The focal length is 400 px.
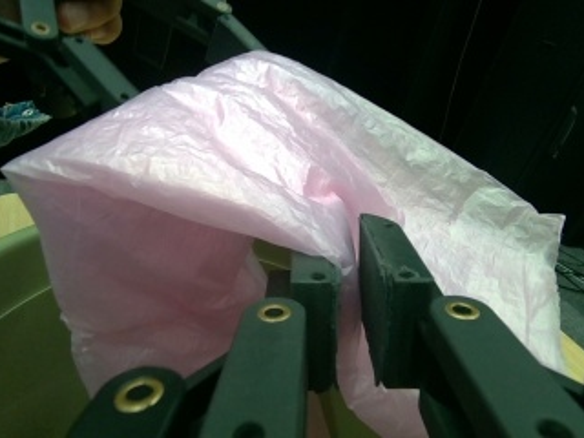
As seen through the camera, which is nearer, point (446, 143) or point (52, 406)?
point (52, 406)

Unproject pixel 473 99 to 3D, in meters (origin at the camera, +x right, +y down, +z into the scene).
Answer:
(0.709, -0.467, 1.513)

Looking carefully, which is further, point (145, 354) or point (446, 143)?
point (446, 143)

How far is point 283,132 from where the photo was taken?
11.2cm

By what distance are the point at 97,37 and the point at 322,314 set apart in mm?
191

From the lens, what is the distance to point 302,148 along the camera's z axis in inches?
4.40

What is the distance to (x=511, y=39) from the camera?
135.9 centimetres

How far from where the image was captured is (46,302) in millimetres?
188

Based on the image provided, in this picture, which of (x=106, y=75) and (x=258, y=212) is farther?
(x=106, y=75)

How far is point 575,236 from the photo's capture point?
1942mm

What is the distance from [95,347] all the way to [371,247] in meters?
0.09

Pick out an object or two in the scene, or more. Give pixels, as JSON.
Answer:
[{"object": "thin pink sheet", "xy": [289, 183]}]

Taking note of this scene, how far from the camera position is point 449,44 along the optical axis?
1.42m

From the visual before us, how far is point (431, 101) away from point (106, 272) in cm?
164.1

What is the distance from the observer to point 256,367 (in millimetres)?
56

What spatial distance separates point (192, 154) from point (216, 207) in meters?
0.01

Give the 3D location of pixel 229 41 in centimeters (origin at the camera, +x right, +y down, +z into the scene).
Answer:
(-2.9, -8.1, 18.2)

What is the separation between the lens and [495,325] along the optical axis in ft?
0.20
